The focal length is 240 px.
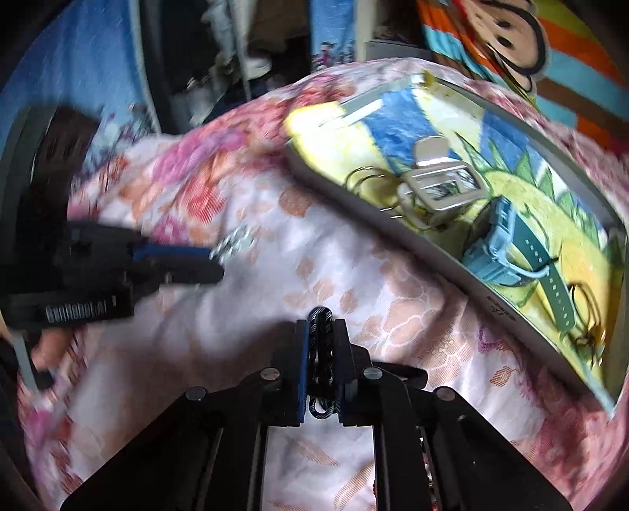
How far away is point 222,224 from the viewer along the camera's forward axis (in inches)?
6.52

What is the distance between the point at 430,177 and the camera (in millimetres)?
140

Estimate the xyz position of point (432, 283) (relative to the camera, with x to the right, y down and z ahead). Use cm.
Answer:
(7.2, 1.2, 13.7)

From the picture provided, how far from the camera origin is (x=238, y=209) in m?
0.171

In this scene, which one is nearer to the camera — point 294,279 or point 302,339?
point 302,339

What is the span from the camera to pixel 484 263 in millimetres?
110

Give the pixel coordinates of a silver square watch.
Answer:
(444,189)

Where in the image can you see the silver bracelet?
(236, 244)

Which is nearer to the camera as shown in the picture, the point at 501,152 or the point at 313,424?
the point at 313,424

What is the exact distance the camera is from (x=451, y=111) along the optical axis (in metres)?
0.224

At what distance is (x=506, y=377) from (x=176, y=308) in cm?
21.9

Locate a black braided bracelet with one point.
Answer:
(320, 315)

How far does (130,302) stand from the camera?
87mm

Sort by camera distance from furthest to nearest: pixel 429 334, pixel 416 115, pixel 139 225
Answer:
pixel 416 115 → pixel 139 225 → pixel 429 334

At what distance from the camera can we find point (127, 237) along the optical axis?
129 millimetres

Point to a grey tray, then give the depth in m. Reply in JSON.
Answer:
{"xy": [393, 236], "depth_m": 0.145}

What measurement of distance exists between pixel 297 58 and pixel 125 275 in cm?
113.7

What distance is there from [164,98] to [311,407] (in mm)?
862

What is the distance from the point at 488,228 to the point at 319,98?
30.4 cm

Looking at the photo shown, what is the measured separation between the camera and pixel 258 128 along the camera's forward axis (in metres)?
0.263

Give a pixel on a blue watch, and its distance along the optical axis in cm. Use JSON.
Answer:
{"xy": [495, 252], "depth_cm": 10.2}

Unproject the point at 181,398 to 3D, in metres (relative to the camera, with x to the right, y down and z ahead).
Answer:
(-0.046, 0.045, 0.064)
